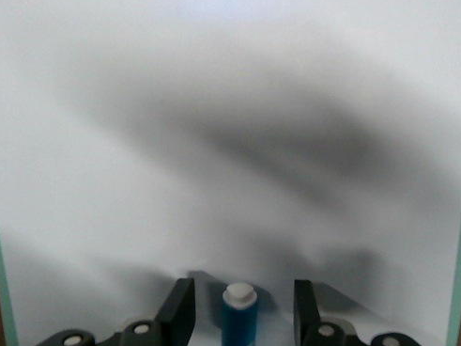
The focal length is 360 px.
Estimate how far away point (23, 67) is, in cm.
15.3
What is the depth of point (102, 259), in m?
0.17
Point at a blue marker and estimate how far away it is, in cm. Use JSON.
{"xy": [238, 341], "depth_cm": 15.9}
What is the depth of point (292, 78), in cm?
14.4
